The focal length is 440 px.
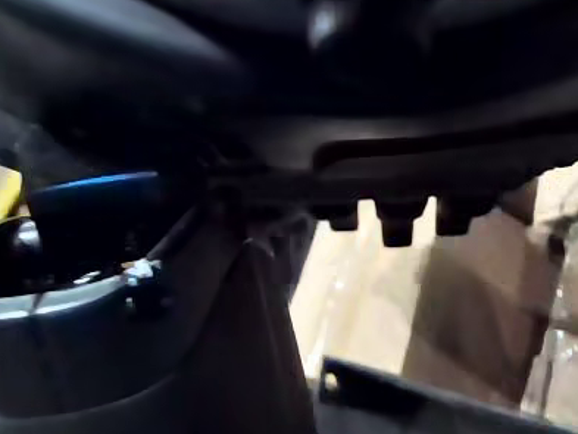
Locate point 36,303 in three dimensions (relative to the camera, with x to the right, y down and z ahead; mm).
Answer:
(-25, 9, 46)

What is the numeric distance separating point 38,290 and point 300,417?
0.134ft

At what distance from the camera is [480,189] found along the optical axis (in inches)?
2.73

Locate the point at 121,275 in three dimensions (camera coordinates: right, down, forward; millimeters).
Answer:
(-17, 6, 47)

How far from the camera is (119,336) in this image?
45 millimetres

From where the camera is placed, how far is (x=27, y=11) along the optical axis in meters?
0.053

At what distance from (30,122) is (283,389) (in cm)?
5.1

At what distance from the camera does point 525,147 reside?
62 millimetres

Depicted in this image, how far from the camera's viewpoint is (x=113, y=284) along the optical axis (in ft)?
0.150

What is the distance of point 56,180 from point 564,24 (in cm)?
6.4

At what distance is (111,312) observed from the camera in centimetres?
4.5

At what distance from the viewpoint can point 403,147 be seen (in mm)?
61

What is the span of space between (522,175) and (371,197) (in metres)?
0.024

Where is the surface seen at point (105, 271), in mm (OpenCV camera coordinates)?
(-20, 6, 50)

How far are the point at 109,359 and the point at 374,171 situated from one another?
43 millimetres

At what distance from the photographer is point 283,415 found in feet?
0.206

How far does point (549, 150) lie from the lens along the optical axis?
0.063 meters
